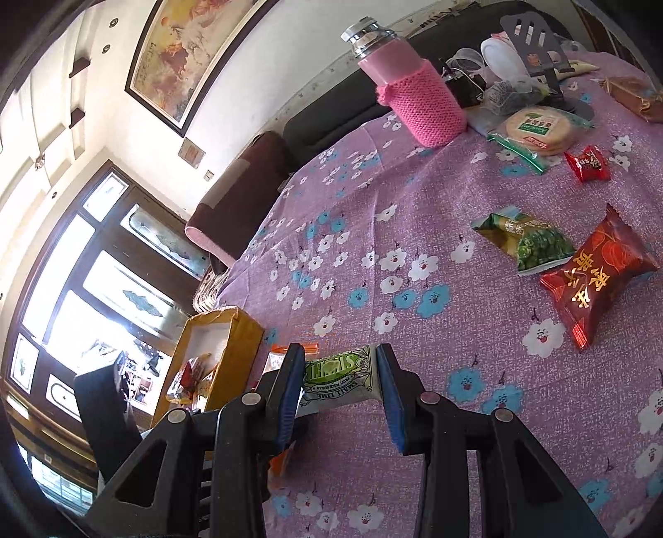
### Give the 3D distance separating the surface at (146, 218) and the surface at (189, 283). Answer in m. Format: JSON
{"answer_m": 1.10}

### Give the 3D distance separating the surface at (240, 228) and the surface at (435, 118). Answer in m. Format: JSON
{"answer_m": 1.38}

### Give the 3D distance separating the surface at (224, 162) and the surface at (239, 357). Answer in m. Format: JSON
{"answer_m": 2.41}

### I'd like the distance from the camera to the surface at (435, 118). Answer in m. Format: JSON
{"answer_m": 0.24}

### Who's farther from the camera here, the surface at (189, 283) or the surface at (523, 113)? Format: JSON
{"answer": "surface at (189, 283)"}

